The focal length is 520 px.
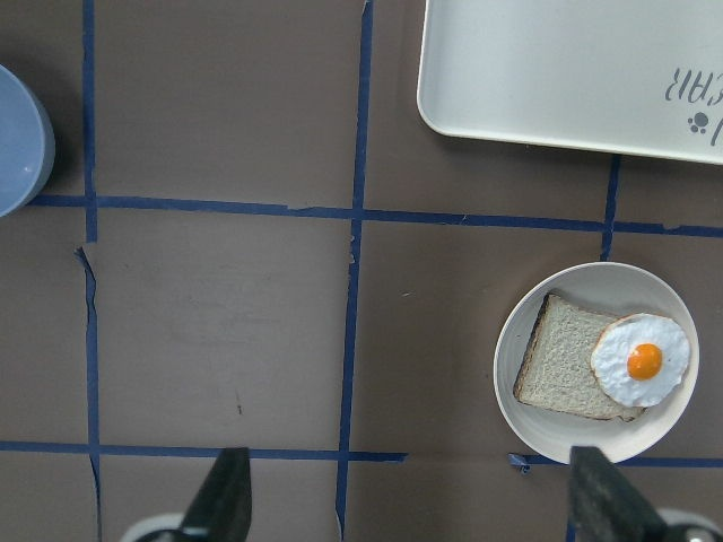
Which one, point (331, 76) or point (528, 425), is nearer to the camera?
point (331, 76)

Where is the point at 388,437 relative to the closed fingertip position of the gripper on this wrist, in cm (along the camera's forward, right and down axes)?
(35.7, 1.1, 10.5)

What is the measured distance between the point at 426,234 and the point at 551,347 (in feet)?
0.519

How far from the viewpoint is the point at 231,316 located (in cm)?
49.2

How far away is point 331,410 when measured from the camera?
51.0cm

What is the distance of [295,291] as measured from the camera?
0.492 m

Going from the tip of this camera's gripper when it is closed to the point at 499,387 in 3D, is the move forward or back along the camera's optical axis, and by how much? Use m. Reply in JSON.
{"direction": "forward", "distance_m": 0.326}

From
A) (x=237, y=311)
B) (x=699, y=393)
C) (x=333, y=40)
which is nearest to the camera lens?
(x=333, y=40)

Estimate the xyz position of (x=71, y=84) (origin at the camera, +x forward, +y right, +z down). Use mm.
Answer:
(454, -255, -165)

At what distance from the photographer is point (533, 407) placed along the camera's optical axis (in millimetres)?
510

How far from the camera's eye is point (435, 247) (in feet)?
1.617

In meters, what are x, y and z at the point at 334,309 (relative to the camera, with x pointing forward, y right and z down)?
(0.496, -0.028, 0.035)

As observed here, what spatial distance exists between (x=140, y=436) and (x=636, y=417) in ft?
1.575

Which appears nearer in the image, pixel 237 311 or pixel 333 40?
pixel 333 40

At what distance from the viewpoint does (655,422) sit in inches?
19.91

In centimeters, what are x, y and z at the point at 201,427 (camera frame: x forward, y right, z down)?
(50.5, -15.7, 14.9)

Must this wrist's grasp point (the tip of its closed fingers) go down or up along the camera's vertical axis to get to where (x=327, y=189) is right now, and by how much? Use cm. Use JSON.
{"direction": "up", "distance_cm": 13.5}

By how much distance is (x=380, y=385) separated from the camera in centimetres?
50.9

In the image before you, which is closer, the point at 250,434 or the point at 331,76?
the point at 331,76

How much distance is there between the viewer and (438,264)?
0.495 m

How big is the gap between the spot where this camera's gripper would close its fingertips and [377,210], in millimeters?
345

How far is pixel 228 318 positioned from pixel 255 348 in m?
0.038

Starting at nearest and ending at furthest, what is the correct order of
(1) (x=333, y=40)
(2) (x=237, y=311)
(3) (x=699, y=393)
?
1. (1) (x=333, y=40)
2. (2) (x=237, y=311)
3. (3) (x=699, y=393)

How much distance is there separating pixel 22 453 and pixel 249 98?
399mm

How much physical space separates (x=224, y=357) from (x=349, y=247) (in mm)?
158

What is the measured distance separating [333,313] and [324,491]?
0.596 ft

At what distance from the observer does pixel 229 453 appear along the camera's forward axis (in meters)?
0.141
